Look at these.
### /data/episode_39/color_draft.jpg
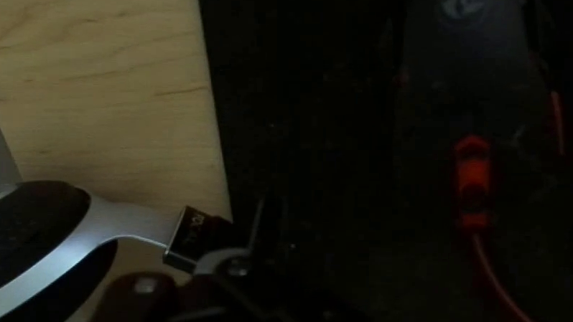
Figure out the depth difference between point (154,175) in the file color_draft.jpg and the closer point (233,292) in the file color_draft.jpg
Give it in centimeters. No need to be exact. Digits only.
17

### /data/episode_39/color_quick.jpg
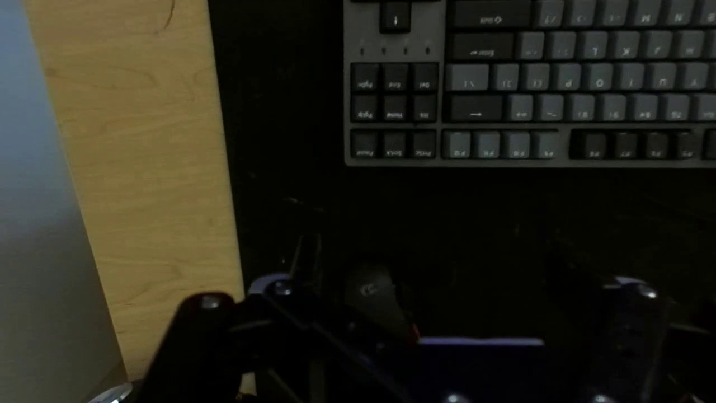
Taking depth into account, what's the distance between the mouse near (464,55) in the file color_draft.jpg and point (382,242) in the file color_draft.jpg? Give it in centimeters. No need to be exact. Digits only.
12

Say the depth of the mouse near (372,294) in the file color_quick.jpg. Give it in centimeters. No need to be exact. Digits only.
30

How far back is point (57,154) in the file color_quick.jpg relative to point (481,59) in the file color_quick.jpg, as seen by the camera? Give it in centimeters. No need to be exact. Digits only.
48

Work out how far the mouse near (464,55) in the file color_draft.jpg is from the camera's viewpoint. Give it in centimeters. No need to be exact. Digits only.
17

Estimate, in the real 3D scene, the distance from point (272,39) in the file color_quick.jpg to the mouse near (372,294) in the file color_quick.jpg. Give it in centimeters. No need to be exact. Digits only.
19

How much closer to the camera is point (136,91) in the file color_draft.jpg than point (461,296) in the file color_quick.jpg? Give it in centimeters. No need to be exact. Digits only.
8

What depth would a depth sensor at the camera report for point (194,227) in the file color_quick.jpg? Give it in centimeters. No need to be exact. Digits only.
33

